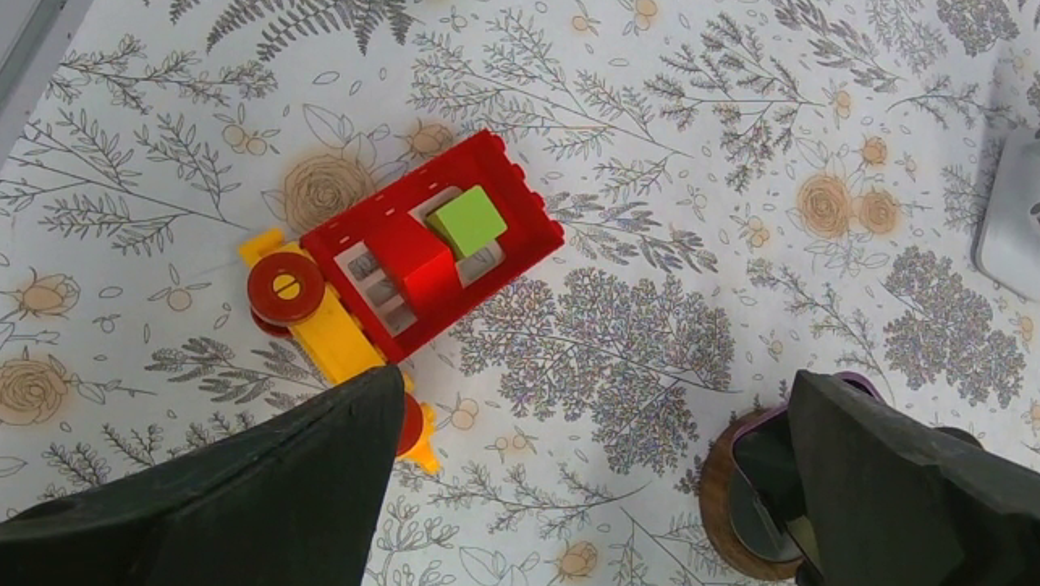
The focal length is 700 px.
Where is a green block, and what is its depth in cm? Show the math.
Location: (466, 220)
Edge pixels: (443, 239), (493, 206)
Size in the image = √((493 - 443)² + (239 - 206)²) = 60 px
Real size ≈ 2.7 cm
Distance = focal length · real size / size in the image = 700 · 2.7 / 60 = 31.5 cm
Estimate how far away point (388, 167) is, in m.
0.333
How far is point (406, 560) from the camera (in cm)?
32.0
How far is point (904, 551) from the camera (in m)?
0.094
